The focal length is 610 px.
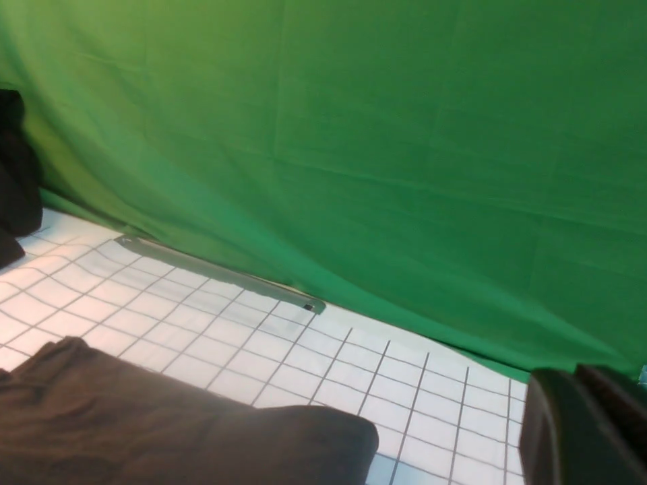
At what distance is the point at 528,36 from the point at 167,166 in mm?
461

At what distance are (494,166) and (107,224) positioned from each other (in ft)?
1.746

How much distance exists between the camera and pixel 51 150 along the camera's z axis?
0.871 m

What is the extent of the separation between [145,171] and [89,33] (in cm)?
17.9

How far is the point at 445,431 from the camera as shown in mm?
598

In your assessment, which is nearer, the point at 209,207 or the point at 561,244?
the point at 561,244

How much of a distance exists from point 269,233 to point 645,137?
1.433 ft

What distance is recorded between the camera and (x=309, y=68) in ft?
2.256

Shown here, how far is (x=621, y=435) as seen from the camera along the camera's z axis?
0.085 m

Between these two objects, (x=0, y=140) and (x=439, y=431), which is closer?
(x=439, y=431)

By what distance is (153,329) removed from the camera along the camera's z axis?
67.0cm

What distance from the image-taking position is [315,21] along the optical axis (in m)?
0.668

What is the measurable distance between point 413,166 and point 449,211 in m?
0.066

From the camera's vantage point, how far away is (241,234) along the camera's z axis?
78.1 cm

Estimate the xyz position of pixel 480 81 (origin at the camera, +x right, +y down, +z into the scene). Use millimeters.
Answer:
(162, -166, 631)

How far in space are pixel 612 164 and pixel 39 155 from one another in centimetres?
74.2

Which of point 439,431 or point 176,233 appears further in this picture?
point 176,233

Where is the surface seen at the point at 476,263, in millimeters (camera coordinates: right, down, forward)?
(177, 24, 699)

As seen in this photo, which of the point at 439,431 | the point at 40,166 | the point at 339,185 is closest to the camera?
the point at 439,431

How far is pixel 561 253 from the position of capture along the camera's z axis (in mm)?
663

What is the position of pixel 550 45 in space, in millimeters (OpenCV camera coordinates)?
(223, -194, 598)

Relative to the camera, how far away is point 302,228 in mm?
759

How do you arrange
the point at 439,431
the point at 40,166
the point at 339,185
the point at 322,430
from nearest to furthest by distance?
the point at 322,430, the point at 439,431, the point at 339,185, the point at 40,166
